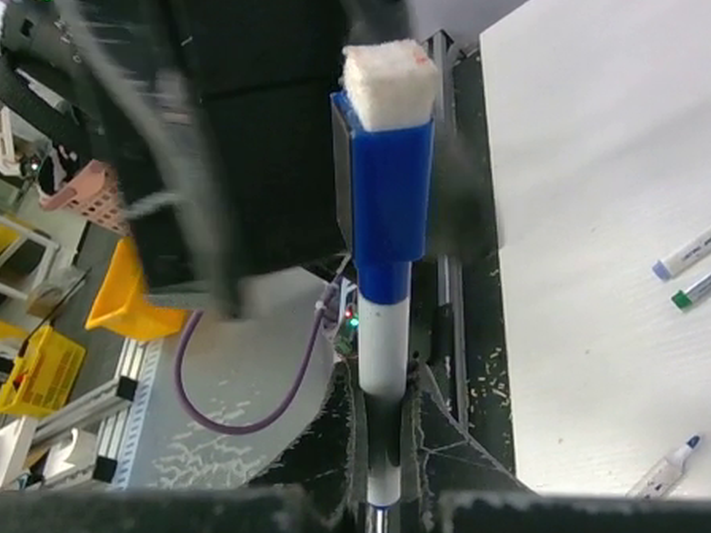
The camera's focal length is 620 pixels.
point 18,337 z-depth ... 153in
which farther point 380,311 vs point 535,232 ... point 535,232
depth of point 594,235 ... 17in
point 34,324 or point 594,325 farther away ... point 34,324
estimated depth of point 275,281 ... 28in
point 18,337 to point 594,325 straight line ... 164in
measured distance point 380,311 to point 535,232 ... 15in
